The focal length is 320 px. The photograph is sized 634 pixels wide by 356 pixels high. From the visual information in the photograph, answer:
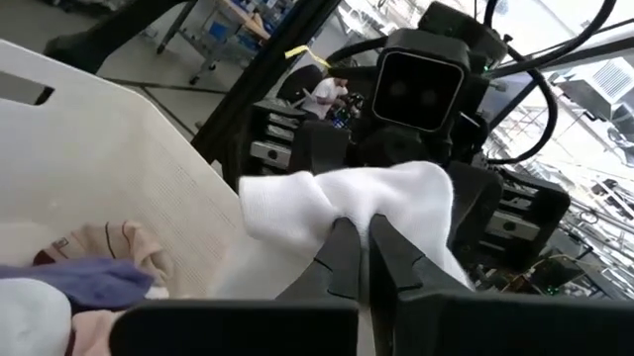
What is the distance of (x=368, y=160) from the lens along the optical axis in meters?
0.193

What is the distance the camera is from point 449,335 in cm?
4.3

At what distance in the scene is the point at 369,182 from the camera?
0.116 m

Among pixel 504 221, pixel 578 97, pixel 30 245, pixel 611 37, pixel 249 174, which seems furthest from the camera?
pixel 578 97

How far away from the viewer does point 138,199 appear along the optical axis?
0.411 m

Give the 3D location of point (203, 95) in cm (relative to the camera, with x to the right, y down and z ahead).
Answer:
(-132.4, -95.5, 359.9)

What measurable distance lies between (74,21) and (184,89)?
104.1 centimetres

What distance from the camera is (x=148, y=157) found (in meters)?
0.411

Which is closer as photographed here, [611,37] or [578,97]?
[611,37]

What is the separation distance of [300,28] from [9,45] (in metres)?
0.290

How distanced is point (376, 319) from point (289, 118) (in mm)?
143

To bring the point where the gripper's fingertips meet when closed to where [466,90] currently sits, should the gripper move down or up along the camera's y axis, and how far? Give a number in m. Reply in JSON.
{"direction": "up", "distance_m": 0.069}

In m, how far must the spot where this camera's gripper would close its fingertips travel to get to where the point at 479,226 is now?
0.092

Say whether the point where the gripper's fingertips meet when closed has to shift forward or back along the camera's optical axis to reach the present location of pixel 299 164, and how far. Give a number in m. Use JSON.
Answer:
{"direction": "forward", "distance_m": 0.070}

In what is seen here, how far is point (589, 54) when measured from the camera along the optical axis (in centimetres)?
189.4

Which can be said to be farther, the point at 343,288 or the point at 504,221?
the point at 504,221

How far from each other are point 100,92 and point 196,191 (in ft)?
0.497

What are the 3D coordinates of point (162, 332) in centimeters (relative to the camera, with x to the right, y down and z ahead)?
(-1.7, 1.7, 3.5)

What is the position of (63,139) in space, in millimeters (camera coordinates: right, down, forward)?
(-288, -45, 355)

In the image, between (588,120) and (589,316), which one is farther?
(588,120)

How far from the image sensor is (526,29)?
118.02 inches

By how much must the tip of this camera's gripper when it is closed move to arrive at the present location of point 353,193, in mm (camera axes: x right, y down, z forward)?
(0, -14, 1)

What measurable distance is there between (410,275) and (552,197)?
0.153 meters

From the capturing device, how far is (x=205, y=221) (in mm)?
397

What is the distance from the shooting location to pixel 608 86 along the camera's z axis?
2968 millimetres

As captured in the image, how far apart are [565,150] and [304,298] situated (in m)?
4.669

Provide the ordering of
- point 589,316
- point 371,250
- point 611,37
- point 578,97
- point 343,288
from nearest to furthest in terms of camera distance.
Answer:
1. point 589,316
2. point 343,288
3. point 371,250
4. point 611,37
5. point 578,97
